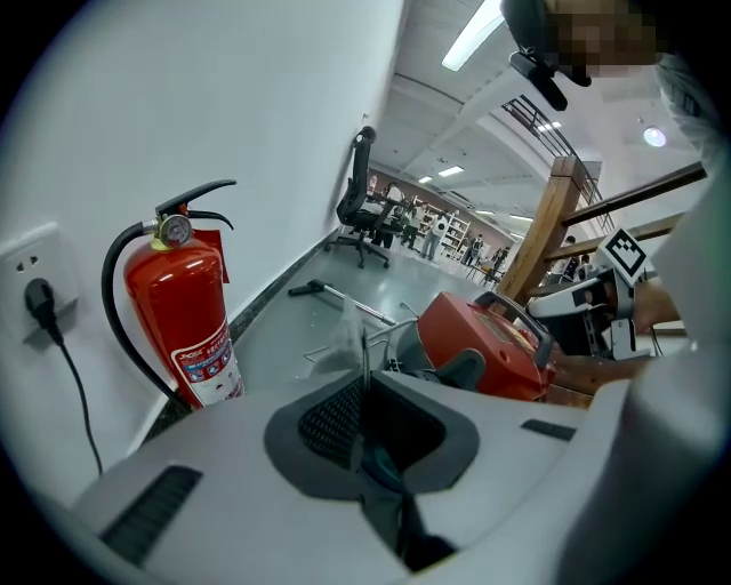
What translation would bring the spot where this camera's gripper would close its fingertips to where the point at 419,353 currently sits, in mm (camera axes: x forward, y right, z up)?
(102, 64, -33)

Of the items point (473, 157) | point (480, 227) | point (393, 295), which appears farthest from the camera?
point (480, 227)

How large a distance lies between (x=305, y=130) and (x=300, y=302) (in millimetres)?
708

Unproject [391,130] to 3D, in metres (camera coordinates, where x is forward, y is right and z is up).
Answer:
(3.267, 0.635, 3.767)

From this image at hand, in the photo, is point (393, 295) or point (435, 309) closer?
point (435, 309)

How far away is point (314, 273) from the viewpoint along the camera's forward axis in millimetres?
1102

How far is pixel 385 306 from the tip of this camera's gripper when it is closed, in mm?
947

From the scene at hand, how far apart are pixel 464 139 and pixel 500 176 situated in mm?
1376

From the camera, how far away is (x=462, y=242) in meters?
4.790

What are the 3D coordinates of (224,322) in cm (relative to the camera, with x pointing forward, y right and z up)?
(21.4, -20.9, -5.2)

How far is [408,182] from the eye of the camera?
5.001 m

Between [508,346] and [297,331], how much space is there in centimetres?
63.6

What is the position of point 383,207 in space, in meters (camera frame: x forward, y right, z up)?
(1.427, 0.162, 0.705)

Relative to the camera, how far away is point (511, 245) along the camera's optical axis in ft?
14.587

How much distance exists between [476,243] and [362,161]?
15.658 feet

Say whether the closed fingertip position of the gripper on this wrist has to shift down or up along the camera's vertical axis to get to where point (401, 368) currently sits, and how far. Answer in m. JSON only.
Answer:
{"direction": "down", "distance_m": 0.059}

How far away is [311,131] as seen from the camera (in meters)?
0.513

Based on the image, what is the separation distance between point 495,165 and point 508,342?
4.640 m

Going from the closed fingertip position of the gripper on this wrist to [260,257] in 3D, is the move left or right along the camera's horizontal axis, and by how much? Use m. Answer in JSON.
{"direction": "left", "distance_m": 0.365}

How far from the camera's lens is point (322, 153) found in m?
0.726

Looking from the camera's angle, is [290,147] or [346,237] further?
[346,237]

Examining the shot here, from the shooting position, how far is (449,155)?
335.1 cm

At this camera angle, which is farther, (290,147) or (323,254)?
(323,254)

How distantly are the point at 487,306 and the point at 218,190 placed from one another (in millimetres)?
543

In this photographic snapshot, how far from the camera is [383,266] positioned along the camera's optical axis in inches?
68.57

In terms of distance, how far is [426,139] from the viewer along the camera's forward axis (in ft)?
10.211

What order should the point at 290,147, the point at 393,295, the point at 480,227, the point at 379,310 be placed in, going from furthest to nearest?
the point at 480,227, the point at 393,295, the point at 379,310, the point at 290,147
